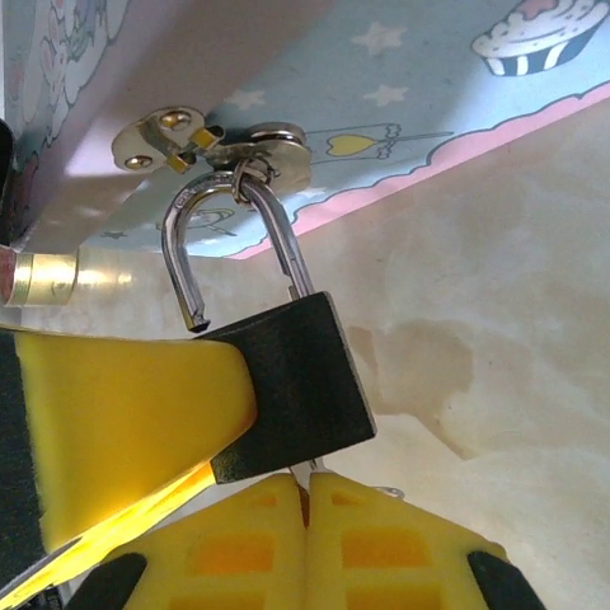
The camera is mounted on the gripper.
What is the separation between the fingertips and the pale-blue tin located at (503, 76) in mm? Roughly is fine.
81 mm

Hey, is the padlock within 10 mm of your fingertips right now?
No

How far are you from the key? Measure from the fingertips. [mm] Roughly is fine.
7 mm

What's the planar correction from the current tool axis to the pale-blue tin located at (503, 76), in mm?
Right 32 mm, up 72 mm

